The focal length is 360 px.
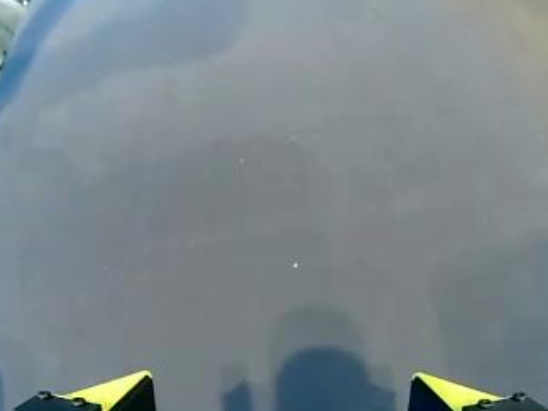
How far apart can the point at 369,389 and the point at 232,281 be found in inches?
5.28

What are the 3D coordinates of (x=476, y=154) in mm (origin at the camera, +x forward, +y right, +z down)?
(287, 184, -51)

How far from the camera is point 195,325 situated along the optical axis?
26.1 centimetres

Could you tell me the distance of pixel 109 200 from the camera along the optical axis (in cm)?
31.1

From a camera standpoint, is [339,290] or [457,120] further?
[457,120]

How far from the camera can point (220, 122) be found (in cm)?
32.6

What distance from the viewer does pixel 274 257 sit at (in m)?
0.27

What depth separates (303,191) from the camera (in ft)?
0.95

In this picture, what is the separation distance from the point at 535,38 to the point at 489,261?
1.092 feet

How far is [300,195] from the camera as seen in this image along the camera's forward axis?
0.953 ft

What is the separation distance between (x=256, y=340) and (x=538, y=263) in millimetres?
252

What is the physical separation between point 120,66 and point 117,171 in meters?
0.15

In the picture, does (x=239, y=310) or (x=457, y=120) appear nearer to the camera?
(x=239, y=310)

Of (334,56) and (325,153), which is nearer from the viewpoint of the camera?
(325,153)

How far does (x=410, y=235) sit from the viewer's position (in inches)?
10.55

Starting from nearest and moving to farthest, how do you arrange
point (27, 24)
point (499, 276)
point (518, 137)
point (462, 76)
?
point (499, 276)
point (518, 137)
point (462, 76)
point (27, 24)

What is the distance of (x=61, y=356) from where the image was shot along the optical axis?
26.2cm

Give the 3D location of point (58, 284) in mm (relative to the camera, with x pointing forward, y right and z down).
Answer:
(287, -206, 69)

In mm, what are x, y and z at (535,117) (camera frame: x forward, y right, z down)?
(297, 274, -104)

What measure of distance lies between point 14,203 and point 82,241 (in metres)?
0.12

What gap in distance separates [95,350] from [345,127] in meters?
0.29

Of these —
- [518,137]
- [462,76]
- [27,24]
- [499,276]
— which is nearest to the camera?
[499,276]

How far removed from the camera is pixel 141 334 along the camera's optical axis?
0.864 ft
